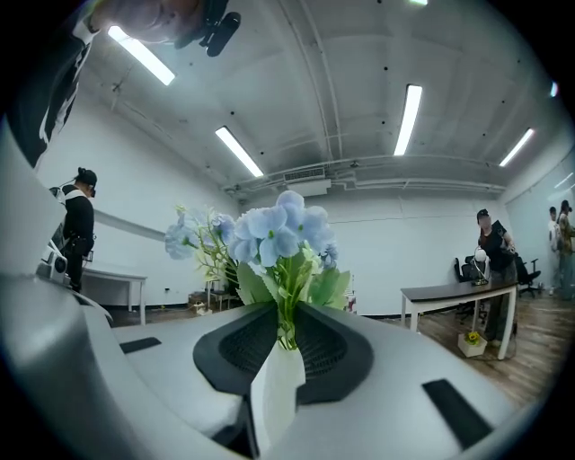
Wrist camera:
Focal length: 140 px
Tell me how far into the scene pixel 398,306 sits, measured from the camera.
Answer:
2.079 metres from the camera.
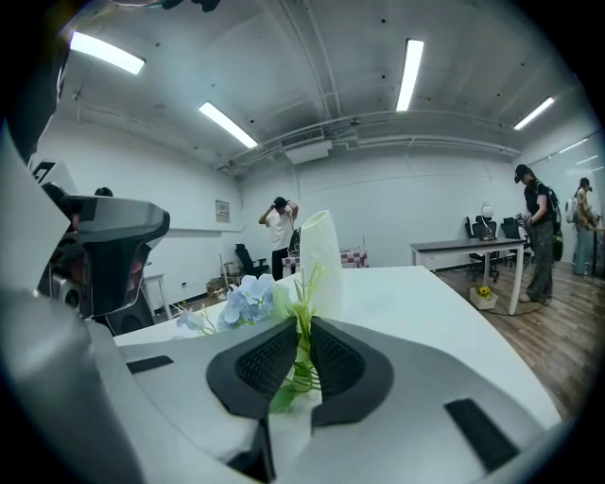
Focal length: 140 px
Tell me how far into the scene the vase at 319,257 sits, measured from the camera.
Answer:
0.203 metres from the camera.
